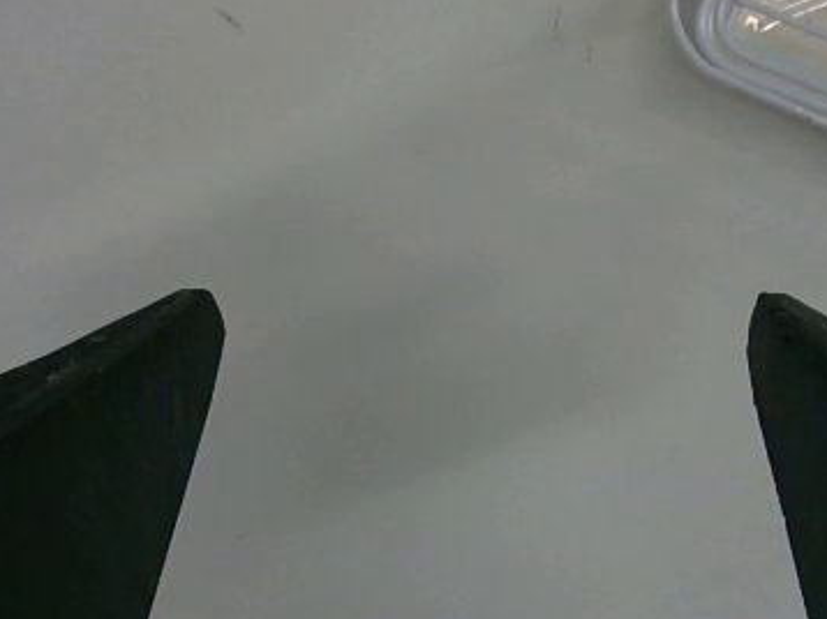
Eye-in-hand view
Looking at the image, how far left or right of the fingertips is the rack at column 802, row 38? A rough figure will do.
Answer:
4 in to the right.
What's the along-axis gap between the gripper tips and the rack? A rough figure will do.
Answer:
6 in.
